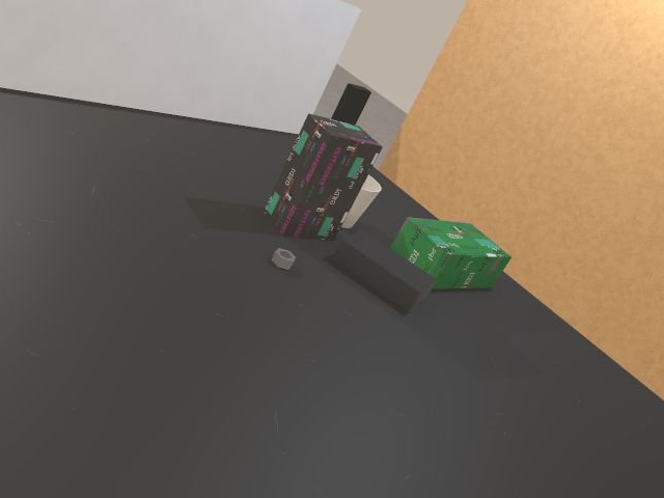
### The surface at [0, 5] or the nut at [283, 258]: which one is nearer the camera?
Between the nut at [283, 258] and the surface at [0, 5], the nearer to the camera turns out to be the nut at [283, 258].

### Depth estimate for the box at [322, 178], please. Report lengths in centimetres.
The z-distance from the camera to the box at [322, 178] is 92.5 cm.

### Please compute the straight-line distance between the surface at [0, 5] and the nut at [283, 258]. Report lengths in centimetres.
The 3D distance between the surface at [0, 5] and the nut at [283, 258] comes to 58.3 cm.

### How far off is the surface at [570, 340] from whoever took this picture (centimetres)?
From where the picture was taken, the surface at [570, 340] is about 109.1 cm away.

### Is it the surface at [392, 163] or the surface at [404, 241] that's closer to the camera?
In this photo, of the surface at [392, 163] and the surface at [404, 241], the one closer to the camera is the surface at [404, 241].

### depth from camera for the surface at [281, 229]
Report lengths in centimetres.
Measured from the camera, the surface at [281, 229] is 95.3 cm away.

